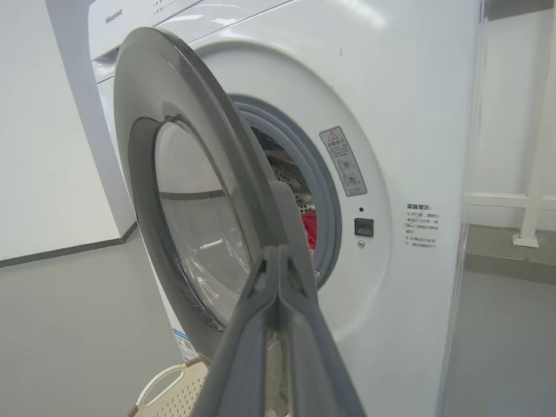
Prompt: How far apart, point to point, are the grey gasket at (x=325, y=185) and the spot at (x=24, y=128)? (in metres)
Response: ~1.763 metres

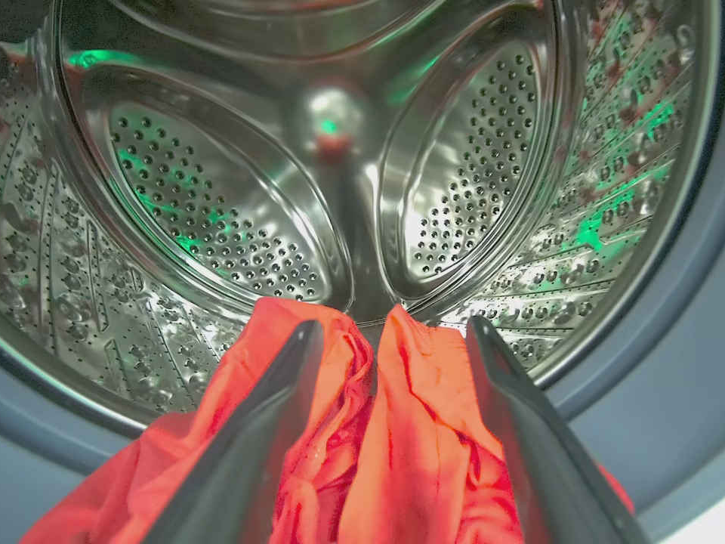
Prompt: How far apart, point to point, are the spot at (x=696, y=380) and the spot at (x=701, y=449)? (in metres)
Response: ~0.023 metres

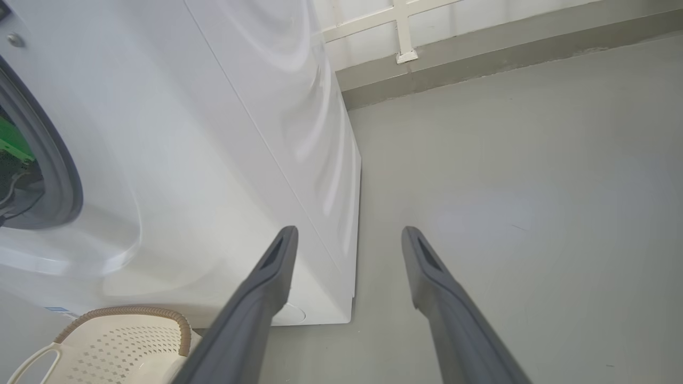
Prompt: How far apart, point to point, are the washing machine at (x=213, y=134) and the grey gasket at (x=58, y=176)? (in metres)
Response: ~0.181 metres

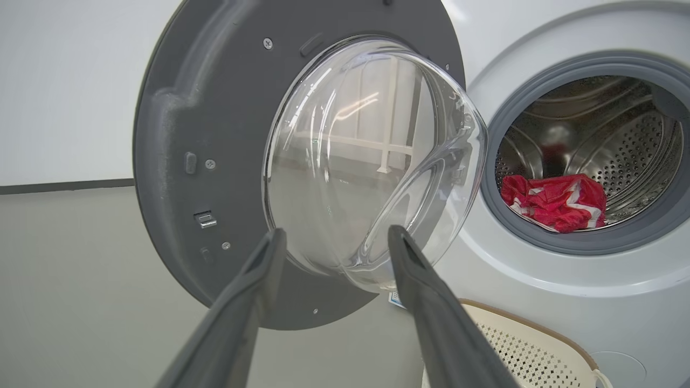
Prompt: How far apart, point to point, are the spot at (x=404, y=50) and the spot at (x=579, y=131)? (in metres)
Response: ~0.616 metres

